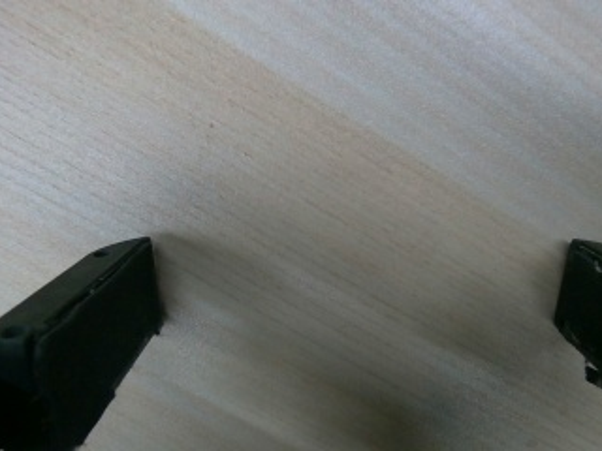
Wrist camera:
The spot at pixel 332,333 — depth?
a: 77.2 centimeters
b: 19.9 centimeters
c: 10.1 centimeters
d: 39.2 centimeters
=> c: 10.1 centimeters
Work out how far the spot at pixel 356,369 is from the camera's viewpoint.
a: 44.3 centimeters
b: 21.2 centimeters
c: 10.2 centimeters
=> c: 10.2 centimeters
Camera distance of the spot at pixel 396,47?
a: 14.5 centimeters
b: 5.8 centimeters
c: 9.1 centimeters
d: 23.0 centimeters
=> c: 9.1 centimeters
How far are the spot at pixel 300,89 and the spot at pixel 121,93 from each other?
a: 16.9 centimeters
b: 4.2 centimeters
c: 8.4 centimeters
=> b: 4.2 centimeters
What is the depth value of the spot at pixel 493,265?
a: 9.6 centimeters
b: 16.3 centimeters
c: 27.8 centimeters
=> a: 9.6 centimeters
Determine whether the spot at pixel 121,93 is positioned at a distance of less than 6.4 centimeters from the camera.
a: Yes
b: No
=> b: No
